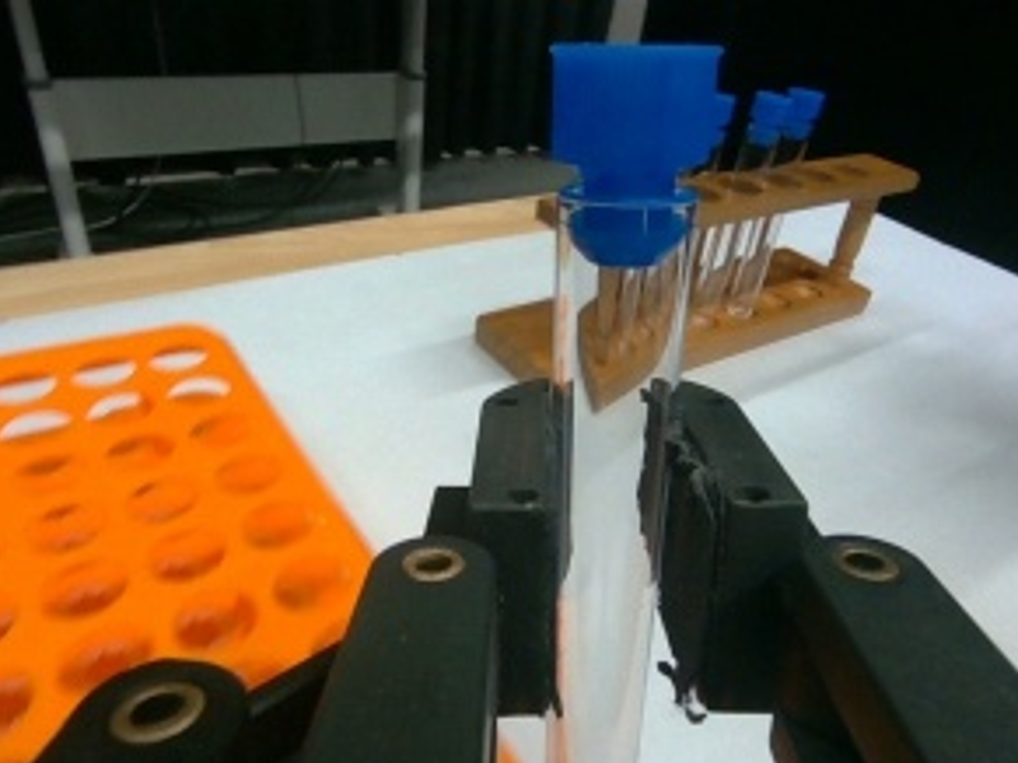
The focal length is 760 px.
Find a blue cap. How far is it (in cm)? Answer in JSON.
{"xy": [631, 89], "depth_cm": 6.1}
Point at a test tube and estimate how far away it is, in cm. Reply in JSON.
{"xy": [627, 211], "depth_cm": 6.5}
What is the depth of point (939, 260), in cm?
54.8
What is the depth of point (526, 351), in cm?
34.6
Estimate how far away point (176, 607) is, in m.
0.171
